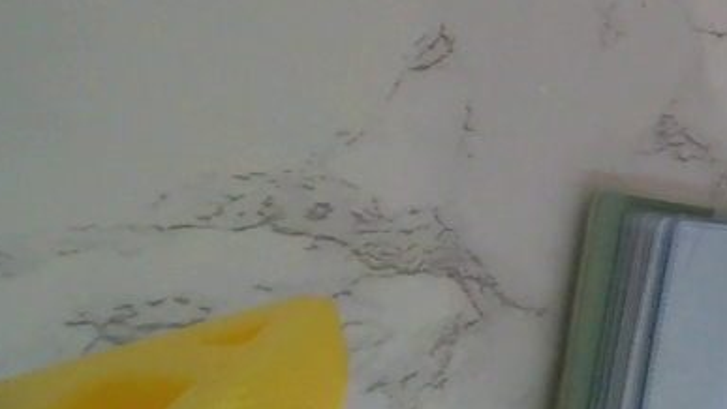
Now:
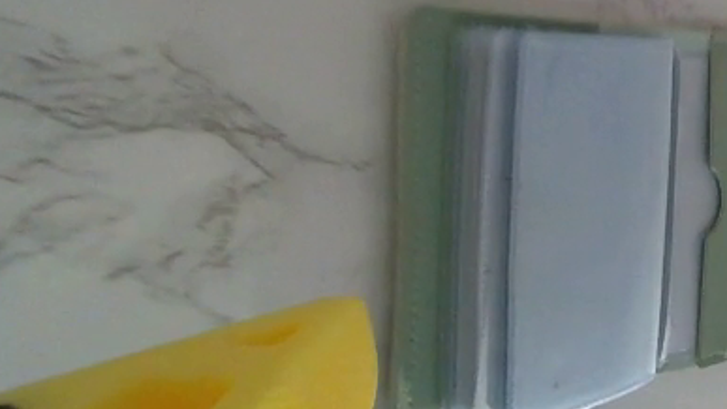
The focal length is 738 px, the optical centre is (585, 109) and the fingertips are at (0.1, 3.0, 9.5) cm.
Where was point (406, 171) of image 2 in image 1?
[576, 321]
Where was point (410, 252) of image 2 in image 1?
[570, 389]
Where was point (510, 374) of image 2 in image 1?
out of view
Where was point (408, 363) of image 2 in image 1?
out of view
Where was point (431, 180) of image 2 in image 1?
[595, 331]
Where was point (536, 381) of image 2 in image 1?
out of view
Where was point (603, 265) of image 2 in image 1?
out of view
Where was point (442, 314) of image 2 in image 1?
out of view
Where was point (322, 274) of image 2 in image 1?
[501, 400]
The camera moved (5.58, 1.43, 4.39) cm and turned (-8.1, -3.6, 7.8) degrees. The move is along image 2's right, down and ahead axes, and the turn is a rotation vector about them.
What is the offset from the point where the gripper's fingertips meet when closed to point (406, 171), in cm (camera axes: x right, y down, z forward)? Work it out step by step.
In image 1: (576, 321)
Lens distortion: small
With the camera's turn undone = (576, 321) rotated by (8.1, 3.6, -7.8) degrees = (643, 209)
Parallax in x = 643 - 406 = 237 px
Pixels from centre = 643 - 585 = 58 px
Depth = (focal length * move right - pixels from centre * move ahead) / parallax = (738 * 5.58 - 58 * 4.39) / 237 = (4118.04 - 254.62) / 237 = 3863.42 / 237 = 16.3 cm
Right of the camera = (x - centre x) * depth / focal length = (406 - 585) * 16.3 / 738 = -4.0 cm
Down from the camera = (y - centre y) * depth / focal length = (171 - 109) * 16.3 / 738 = 1.4 cm
Offset = (right, down, depth) - fingertips = (-4.0, 1.4, 16.3) - (0.1, 3.0, 9.5) = (-4.1, -1.6, 6.8) cm
Would closing now pinch that exact spot? no
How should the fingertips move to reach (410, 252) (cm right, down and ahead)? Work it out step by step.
In image 1: (570, 389)
Lens distortion: small
With the camera's turn undone = (570, 389) rotated by (8.1, 3.6, -7.8) degrees = (646, 272)
Parallax in x = 646 - 410 = 236 px
Pixels from centre = 646 - 585 = 61 px
Depth = (focal length * move right - pixels from centre * move ahead) / parallax = (738 * 5.58 - 61 * 4.39) / 236 = (4118.04 - 267.79) / 236 = 3850.25 / 236 = 16.3 cm
Right of the camera = (x - centre x) * depth / focal length = (410 - 585) * 16.3 / 738 = -3.9 cm
Down from the camera = (y - centre y) * depth / focal length = (252 - 109) * 16.3 / 738 = 3.2 cm
Offset = (right, down, depth) - fingertips = (-3.9, 3.2, 16.3) - (0.1, 3.0, 9.5) = (-4.0, 0.2, 6.8) cm
Would closing now pinch that exact spot? no
